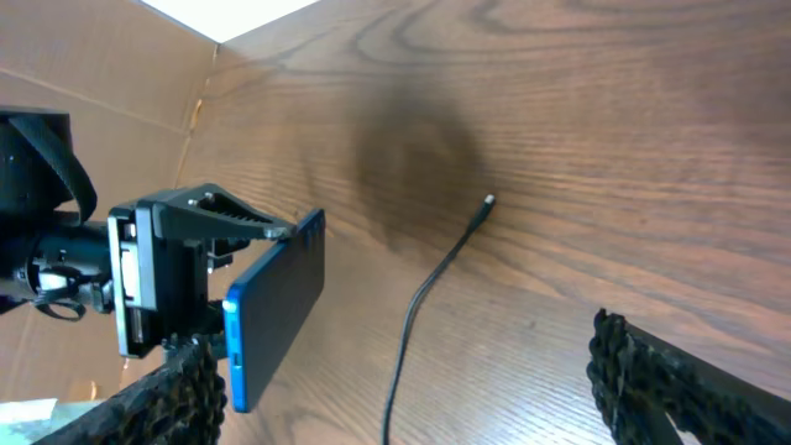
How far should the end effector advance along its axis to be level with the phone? 121 mm
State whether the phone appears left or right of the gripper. left
